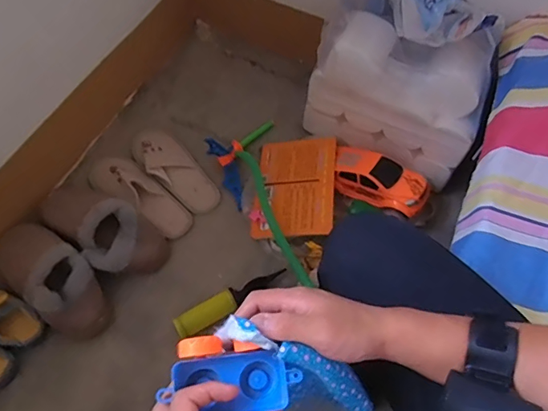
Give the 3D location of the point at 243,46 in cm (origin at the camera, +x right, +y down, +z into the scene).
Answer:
(-8.4, -44.0, 132.3)

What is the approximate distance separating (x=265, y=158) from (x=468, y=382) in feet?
2.70

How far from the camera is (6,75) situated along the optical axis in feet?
2.79

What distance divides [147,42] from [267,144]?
18.49 inches

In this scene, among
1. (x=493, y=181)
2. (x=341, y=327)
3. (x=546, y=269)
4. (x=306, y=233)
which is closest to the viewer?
(x=341, y=327)

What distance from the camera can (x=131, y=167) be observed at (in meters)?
1.05

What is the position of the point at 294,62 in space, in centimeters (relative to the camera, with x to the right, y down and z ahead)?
(5.8, -39.3, 129.9)

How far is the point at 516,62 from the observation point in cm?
87.7

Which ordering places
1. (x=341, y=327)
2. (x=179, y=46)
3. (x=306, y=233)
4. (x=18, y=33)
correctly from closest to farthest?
(x=341, y=327) < (x=18, y=33) < (x=306, y=233) < (x=179, y=46)

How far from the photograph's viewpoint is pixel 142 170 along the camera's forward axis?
1.06 metres

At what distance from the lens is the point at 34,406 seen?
2.786 feet

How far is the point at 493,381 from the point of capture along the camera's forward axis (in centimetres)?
35.2

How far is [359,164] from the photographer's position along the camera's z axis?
1.01 meters

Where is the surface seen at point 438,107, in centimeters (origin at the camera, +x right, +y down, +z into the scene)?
(33.1, -19.8, 93.2)

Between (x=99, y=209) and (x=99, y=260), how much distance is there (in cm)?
10.7

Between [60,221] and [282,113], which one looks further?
[282,113]

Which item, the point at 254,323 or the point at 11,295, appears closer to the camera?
the point at 254,323

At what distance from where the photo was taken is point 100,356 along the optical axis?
0.88 metres

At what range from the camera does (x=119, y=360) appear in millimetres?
874

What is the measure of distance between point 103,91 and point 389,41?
66.1 centimetres

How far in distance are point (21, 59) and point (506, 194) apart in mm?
844

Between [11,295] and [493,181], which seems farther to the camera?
[11,295]

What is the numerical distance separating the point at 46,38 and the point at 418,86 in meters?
0.69
